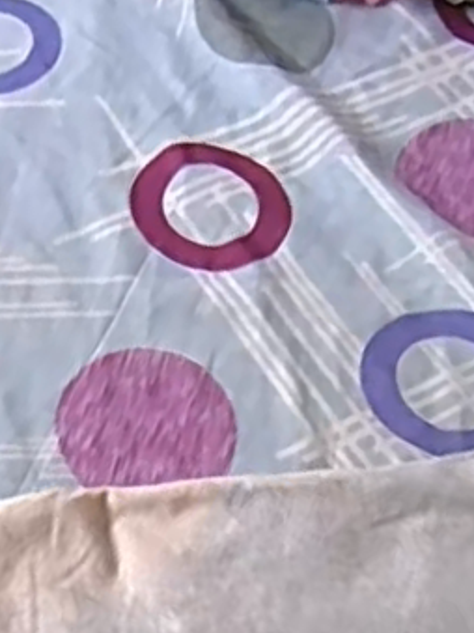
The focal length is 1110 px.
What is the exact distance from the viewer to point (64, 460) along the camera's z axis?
57.0 centimetres

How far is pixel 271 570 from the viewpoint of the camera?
0.497m

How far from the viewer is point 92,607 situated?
50.0 cm

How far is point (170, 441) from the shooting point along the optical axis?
22.66 inches

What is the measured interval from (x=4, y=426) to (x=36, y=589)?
103mm

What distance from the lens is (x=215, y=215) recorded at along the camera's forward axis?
65.3 cm

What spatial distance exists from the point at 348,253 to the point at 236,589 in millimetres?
224

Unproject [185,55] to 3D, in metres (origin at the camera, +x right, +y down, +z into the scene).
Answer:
(-0.032, -0.164, 0.724)

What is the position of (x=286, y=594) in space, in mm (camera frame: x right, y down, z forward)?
(22, 124, 488)

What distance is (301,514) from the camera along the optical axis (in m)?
0.516

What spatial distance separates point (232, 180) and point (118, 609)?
274 mm

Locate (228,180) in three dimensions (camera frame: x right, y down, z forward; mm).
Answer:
(-5, -79, 665)

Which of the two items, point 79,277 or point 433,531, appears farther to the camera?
point 79,277

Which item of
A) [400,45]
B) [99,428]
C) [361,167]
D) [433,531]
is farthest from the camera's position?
[400,45]

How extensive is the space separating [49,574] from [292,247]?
236 mm

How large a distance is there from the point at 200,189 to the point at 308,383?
14.3 centimetres

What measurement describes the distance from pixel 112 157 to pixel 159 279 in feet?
0.304

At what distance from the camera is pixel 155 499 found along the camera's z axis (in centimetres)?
52.9

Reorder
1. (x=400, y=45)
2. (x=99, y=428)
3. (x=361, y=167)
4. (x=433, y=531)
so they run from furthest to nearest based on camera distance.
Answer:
(x=400, y=45), (x=361, y=167), (x=99, y=428), (x=433, y=531)

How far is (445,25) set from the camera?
2.404 feet

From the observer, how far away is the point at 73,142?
68.7 cm

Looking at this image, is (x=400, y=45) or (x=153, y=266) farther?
(x=400, y=45)

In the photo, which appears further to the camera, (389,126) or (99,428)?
(389,126)
